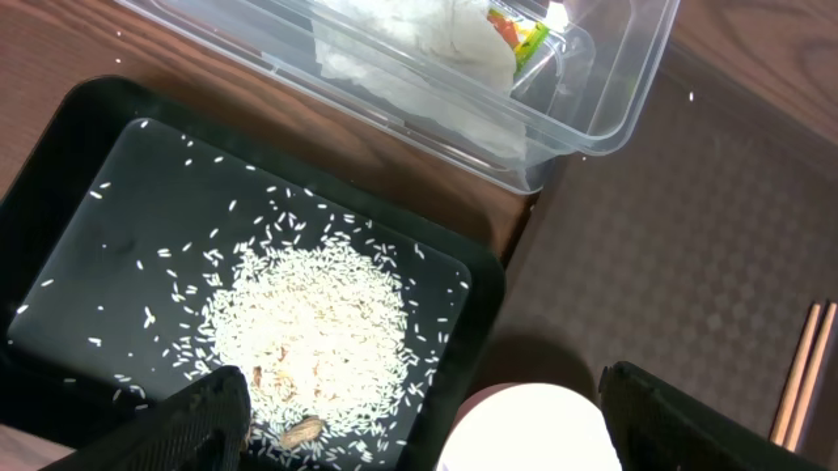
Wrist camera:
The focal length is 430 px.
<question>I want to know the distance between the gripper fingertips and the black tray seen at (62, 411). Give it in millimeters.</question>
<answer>approx 262 millimeters</answer>
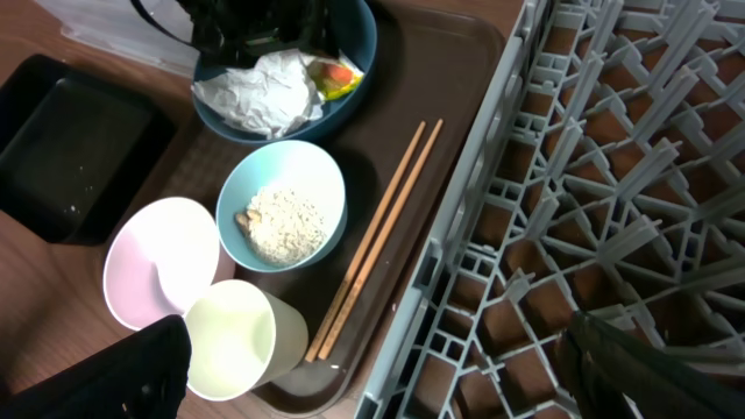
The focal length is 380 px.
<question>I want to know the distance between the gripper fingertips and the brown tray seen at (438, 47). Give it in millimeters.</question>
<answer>approx 370 millimeters</answer>
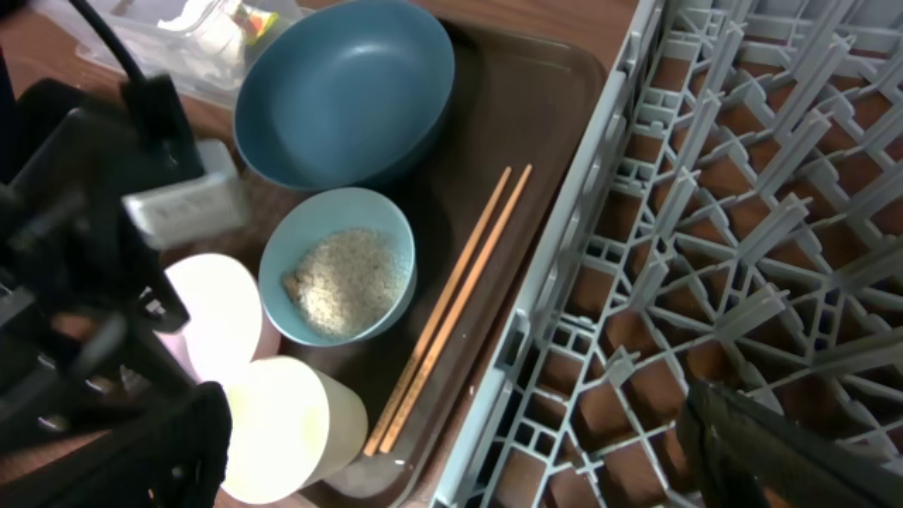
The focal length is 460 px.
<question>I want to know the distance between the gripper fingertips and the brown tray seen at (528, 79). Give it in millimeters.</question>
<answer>approx 368 millimeters</answer>
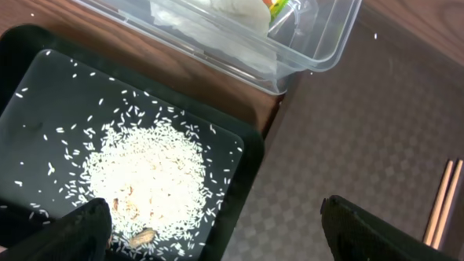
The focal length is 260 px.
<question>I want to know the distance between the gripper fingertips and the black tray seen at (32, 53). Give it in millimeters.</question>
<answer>approx 275 millimeters</answer>
